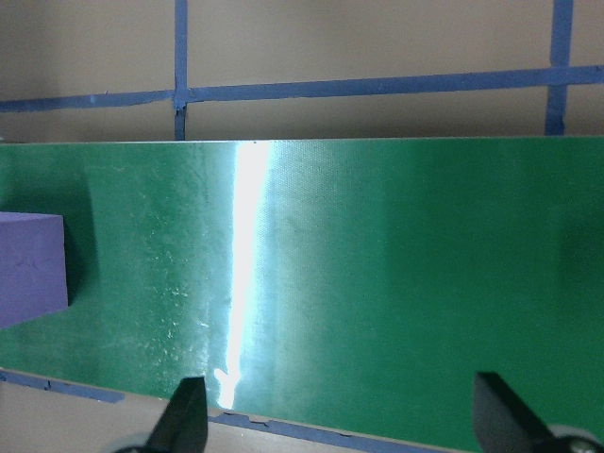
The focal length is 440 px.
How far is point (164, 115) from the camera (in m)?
0.32
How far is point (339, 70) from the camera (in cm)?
27.6
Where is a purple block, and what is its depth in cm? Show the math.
Location: (32, 252)
Edges: (33, 213), (33, 317)
Apparent size = 317 - 213 = 104 px
Physical size ≈ 6.0 cm
Depth = focal length * physical size / apparent size = 440 * 6.0 / 104 = 25.4 cm
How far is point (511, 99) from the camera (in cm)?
24.9
